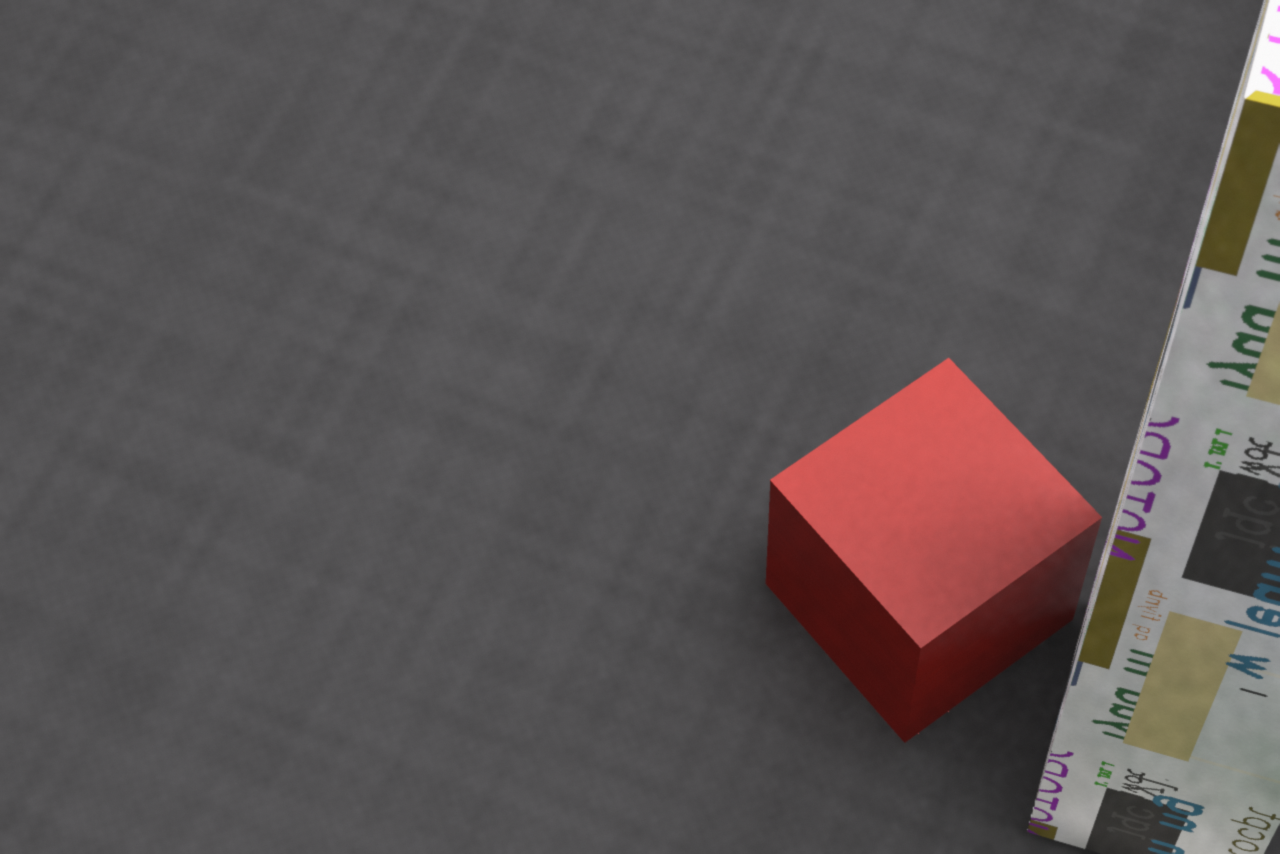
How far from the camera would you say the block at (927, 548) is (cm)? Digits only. 42.5
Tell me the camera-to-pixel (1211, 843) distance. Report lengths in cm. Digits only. 41.8
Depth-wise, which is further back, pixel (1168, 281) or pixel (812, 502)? pixel (1168, 281)
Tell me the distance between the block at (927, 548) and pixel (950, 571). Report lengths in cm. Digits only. 0.6
